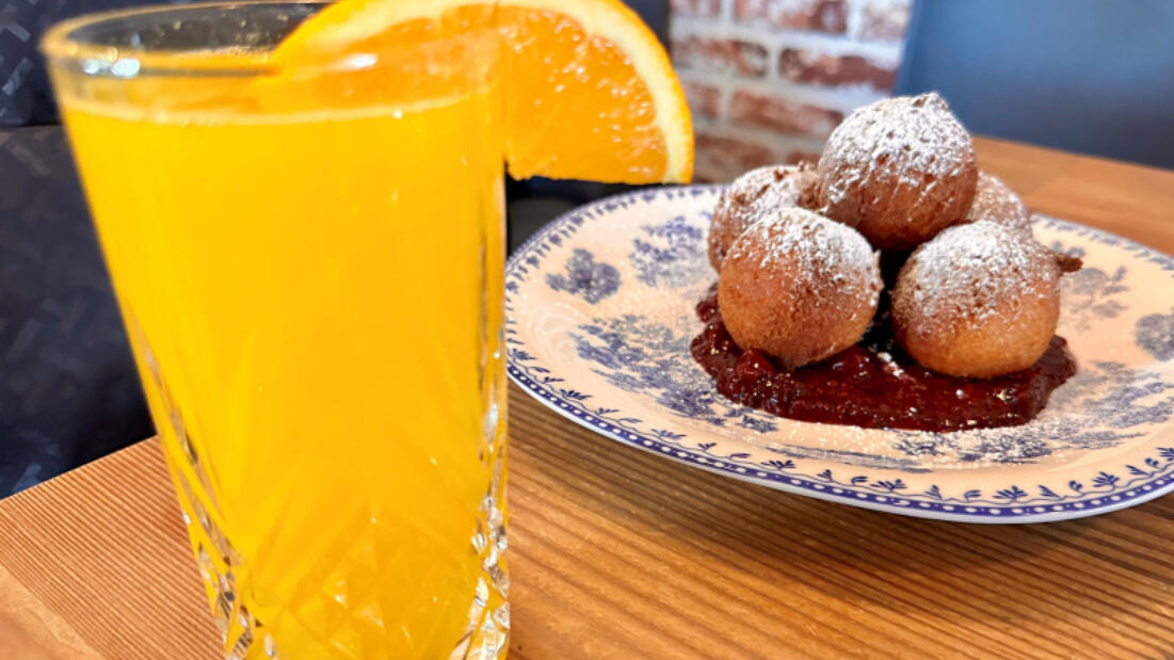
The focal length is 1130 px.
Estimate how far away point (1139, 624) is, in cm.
23.8
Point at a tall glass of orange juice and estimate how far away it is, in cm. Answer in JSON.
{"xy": [311, 348], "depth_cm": 18.9}
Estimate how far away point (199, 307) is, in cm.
18.5
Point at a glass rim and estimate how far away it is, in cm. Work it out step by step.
Location: (200, 60)
Edge pixels: (39, 44), (486, 44)
Size in pixels = 486 - 39 = 447 px
Actual size ≈ 6.9 cm
Depth = focal length * actual size / size in pixels = 1130 * 6.9 / 447 = 17.4 cm
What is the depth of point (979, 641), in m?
0.233
